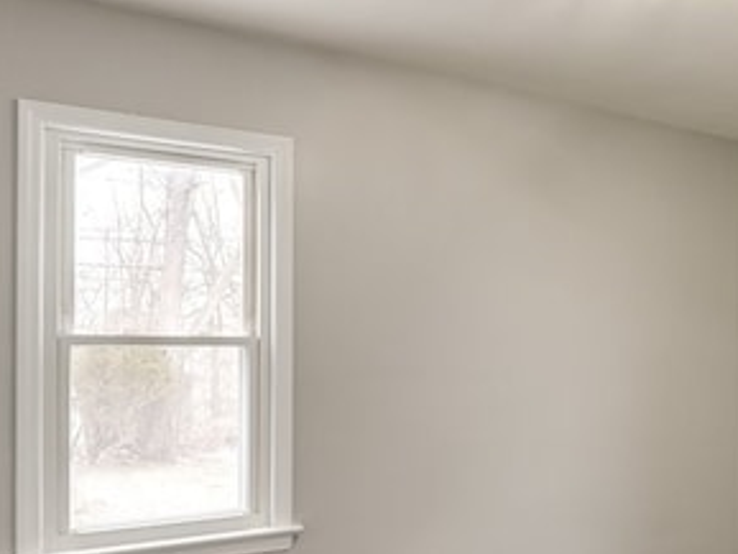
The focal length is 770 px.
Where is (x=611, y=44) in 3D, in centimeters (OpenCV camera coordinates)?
(94, -89, 297)

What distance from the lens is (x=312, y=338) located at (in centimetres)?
308

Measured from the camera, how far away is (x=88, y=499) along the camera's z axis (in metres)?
2.80

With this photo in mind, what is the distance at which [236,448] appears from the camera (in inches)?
119

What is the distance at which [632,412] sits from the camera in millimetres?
3633

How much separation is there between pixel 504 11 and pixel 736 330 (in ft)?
7.44

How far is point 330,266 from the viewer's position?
313cm

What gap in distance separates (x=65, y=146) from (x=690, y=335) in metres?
2.90

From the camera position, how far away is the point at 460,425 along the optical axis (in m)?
3.28

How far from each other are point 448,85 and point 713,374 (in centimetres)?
204

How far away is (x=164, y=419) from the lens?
2.93 m

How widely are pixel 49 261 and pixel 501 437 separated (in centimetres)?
184

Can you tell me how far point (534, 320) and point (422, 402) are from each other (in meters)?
0.67

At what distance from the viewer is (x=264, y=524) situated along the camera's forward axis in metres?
2.96

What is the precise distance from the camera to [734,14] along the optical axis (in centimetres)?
263

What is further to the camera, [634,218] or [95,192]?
[634,218]

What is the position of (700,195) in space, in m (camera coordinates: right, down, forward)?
(1.76, -0.45, 3.93)

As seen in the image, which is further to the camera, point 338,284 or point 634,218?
point 634,218

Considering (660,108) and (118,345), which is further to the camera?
(660,108)

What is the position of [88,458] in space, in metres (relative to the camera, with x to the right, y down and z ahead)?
(-0.93, 0.63, 2.81)

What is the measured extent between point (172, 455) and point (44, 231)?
854mm
